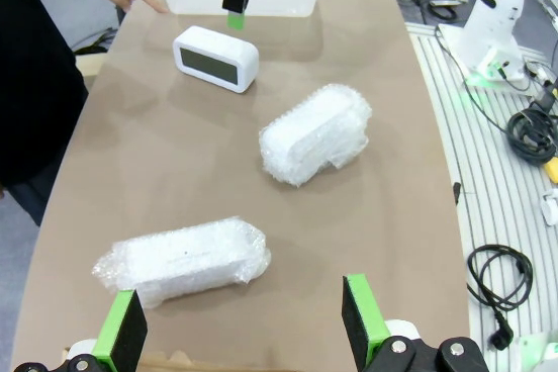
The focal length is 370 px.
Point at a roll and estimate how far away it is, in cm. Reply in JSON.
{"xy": [182, 262], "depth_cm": 37.1}
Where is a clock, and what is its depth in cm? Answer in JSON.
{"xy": [215, 59], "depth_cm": 54.0}
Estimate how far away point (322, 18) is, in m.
0.672
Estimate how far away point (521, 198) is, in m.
0.611
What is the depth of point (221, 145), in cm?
53.4
